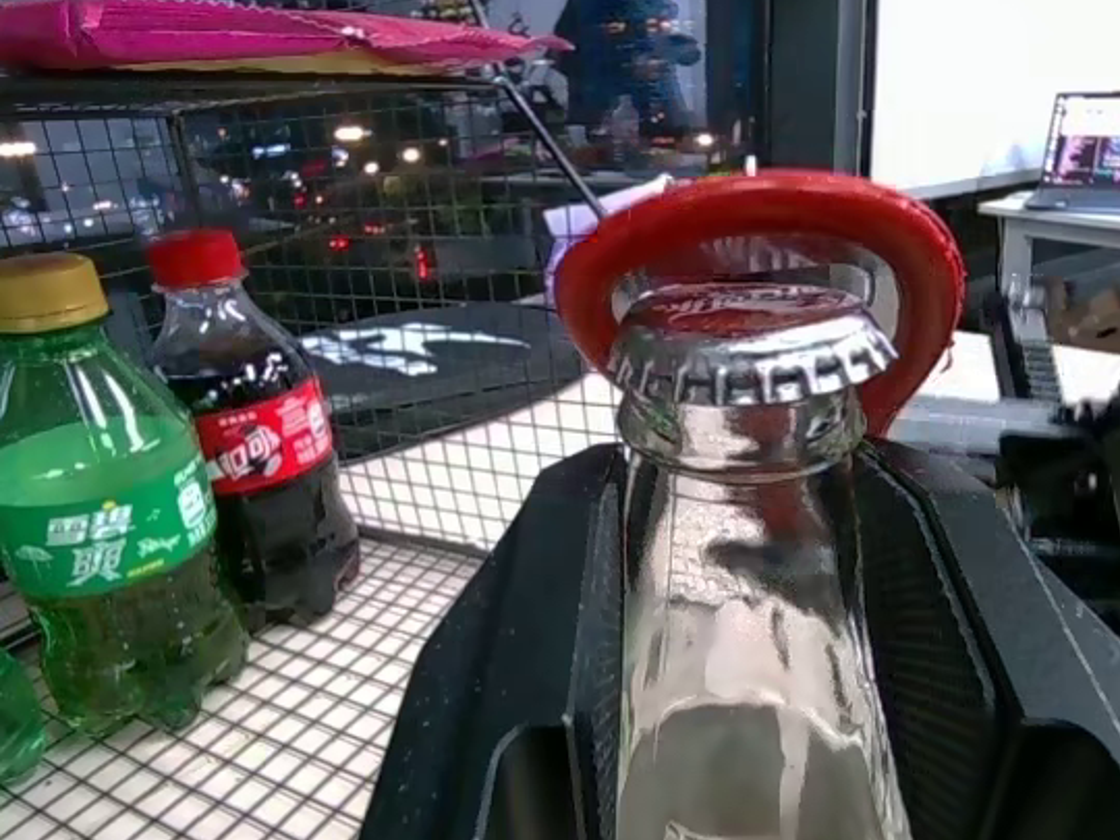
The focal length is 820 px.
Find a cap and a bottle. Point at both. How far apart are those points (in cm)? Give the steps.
Cap: pixel (48, 289), depth ≈ 22.6 cm
Bottle: pixel (108, 513), depth ≈ 24.0 cm
Offset across the image ≈ 6.5 cm
Depth offset = 24.0 - 22.6 = 1.4 cm
Distance = √(offset across the image² + depth offset²) = √(6.5² + 1.4²) = 6.6 cm
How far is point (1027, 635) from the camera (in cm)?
6.1
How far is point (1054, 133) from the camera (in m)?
1.58
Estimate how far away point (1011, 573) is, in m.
0.07
